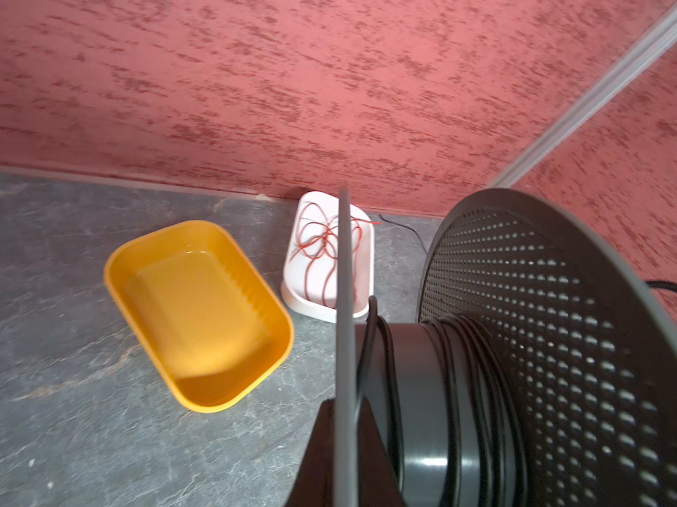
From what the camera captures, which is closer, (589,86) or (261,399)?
(261,399)

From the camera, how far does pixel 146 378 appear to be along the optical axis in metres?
0.374

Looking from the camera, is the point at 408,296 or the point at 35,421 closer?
the point at 35,421

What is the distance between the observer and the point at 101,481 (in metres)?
0.313

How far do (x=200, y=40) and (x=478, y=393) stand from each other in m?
0.469

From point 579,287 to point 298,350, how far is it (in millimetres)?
446

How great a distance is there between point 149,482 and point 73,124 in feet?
1.528

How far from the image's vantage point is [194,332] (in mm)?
422

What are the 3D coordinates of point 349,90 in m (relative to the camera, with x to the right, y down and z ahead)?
(0.018, -0.255, 0.475)

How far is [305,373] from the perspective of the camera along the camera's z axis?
46.3 centimetres

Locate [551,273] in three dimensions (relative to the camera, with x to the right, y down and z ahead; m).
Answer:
(0.064, 0.006, 0.085)

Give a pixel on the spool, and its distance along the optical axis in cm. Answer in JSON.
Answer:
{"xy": [556, 351], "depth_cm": 8.3}

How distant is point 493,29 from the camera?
449 mm

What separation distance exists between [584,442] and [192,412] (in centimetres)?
42.1

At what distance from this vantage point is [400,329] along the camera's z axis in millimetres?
123

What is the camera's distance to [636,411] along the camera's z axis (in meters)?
0.062

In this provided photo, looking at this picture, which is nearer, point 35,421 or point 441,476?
point 441,476

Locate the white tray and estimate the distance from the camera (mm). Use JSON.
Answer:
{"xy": [305, 303], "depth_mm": 453}

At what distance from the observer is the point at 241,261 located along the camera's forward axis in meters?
0.452
